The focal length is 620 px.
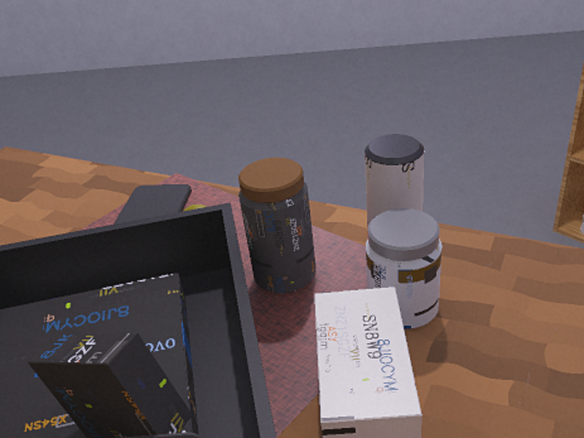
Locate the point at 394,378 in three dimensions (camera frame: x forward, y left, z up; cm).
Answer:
(41.4, -6.9, -10.8)

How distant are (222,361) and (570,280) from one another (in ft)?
1.100

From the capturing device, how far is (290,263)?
1.911ft

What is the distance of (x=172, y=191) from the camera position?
780mm

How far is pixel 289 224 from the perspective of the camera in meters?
0.559

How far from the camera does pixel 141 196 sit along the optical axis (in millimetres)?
778

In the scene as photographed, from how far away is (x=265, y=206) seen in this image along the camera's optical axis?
54.8 cm

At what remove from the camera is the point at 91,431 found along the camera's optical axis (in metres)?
0.434

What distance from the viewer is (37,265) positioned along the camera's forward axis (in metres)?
0.605

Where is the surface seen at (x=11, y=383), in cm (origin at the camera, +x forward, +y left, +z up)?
(49.8, 22.7, -13.3)

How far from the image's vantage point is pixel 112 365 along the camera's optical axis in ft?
1.210

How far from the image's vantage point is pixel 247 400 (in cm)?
49.9

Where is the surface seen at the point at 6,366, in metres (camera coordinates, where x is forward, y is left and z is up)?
(0.514, 0.238, -0.123)
